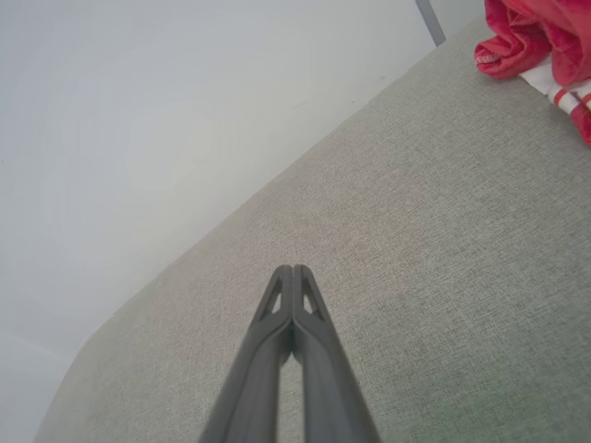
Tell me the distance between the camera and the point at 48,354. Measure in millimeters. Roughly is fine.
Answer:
Relative to the camera, the point at 48,354 sits at a depth of 940 mm.
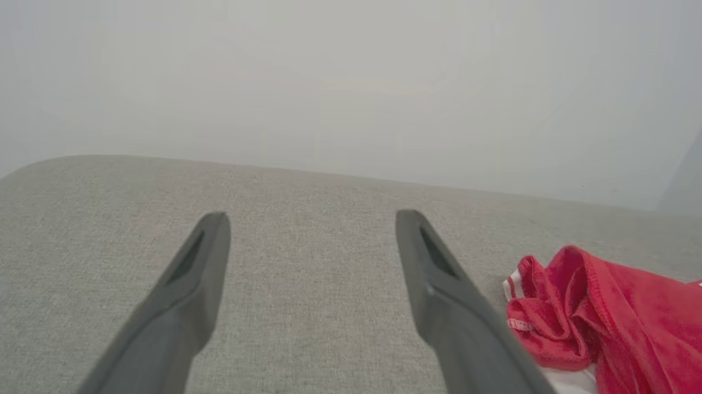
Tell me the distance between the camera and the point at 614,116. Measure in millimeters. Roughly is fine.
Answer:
Relative to the camera, the point at 614,116 sits at a depth of 713 mm.
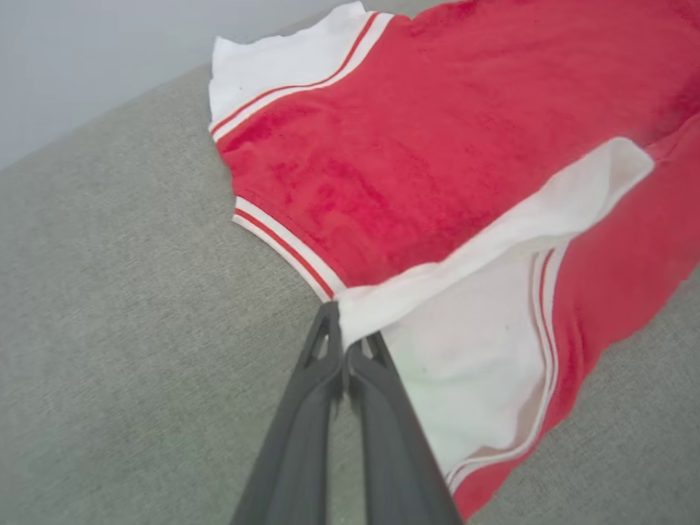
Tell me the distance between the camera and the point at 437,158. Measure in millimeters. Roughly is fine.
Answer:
Relative to the camera, the point at 437,158 sits at a depth of 223 mm.
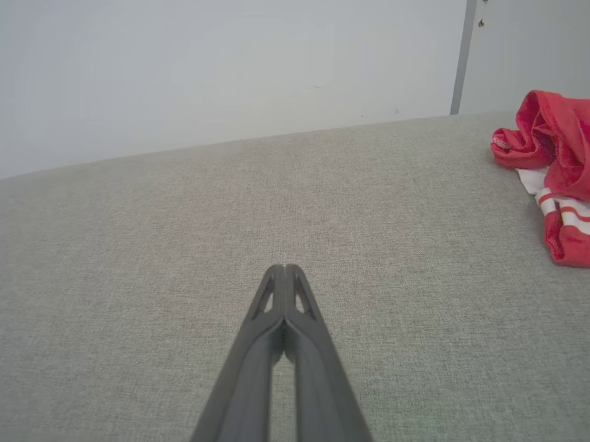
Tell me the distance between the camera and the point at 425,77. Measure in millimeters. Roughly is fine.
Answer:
Relative to the camera, the point at 425,77 sits at a depth of 563 mm.
